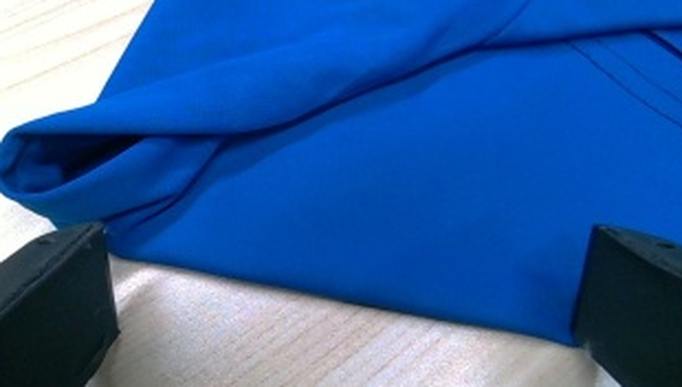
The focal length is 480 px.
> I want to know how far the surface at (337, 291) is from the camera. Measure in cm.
9.5 cm.
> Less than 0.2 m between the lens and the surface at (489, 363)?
Yes.
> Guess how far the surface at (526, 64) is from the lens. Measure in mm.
131 mm.
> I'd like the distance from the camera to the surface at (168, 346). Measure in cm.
9.1 cm.
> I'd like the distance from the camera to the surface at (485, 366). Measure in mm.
95 mm.
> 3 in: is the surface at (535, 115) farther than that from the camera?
Yes.
